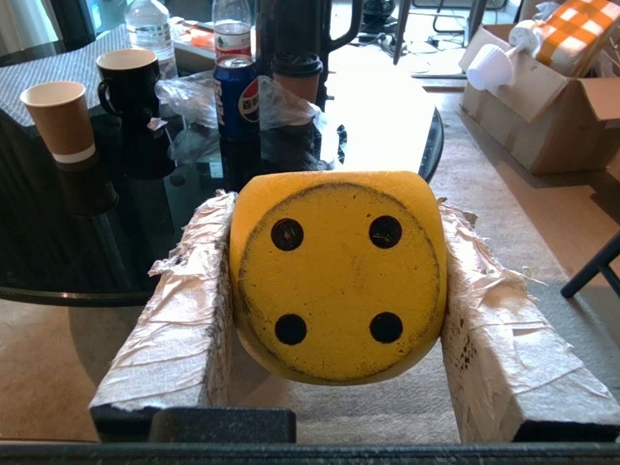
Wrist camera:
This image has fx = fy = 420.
### distance from camera to the point at (288, 126)? Report lengths in cm. Roughly is fine. Just the number.
70

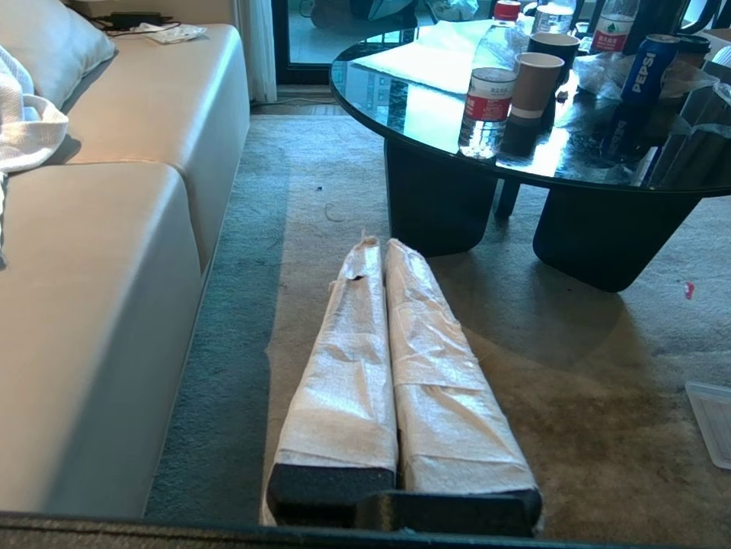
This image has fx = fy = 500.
### distance from camera to the rug at (531, 366)? Report lengths in cm. Roughly is fine. Just the number.
104

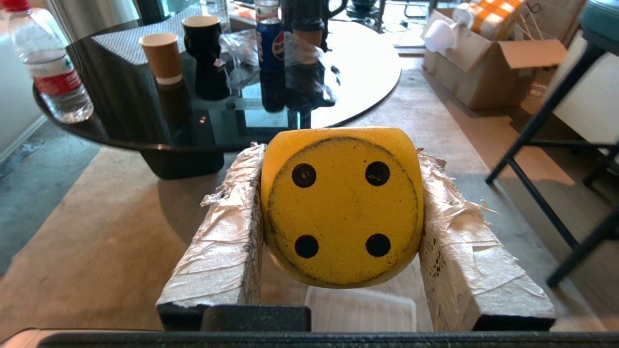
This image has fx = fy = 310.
### distance from camera to the point at (76, 261)? Report lengths in cm. Roughly is fine. Just the number.
87

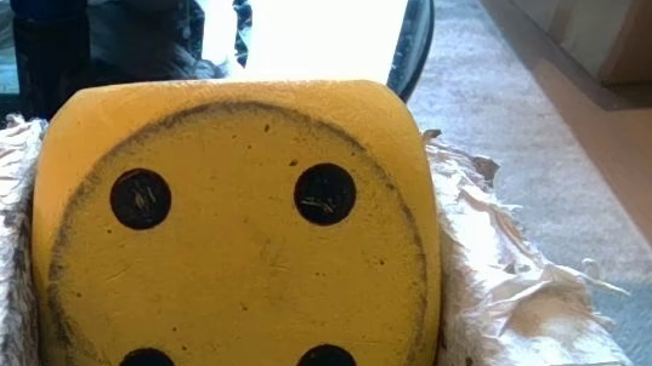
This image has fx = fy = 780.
### distance from camera to the point at (601, 175)? Report lengths in cm. Roughly is fine. Just the number.
133

